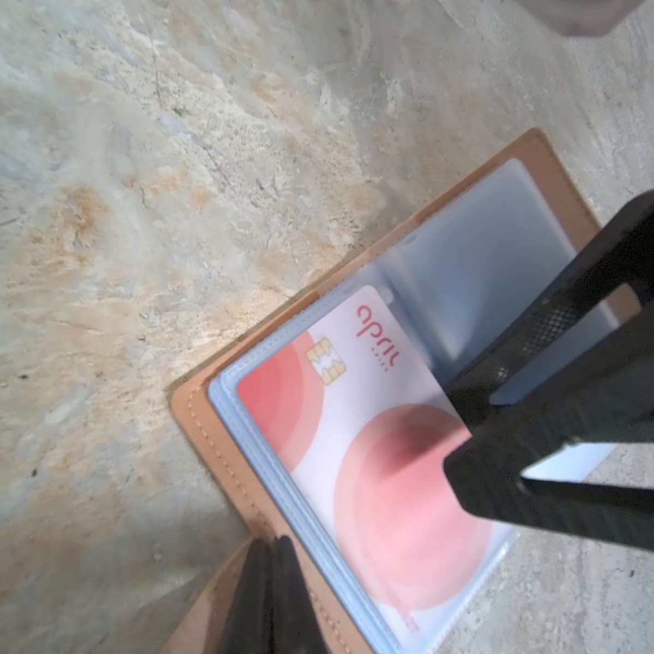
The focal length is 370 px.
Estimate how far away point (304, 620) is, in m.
0.066
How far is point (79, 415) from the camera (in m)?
0.087
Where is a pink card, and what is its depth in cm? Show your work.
Location: (348, 405)
Edges: (301, 334), (467, 586)
Span in the image = sqrt((467 - 301)**2 + (586 - 334)**2) = 302 px
True span ~ 8.8 cm
Distance = focal length * true span / span in the image = 370 * 8.8 / 302 = 10.8 cm
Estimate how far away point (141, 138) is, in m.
0.108
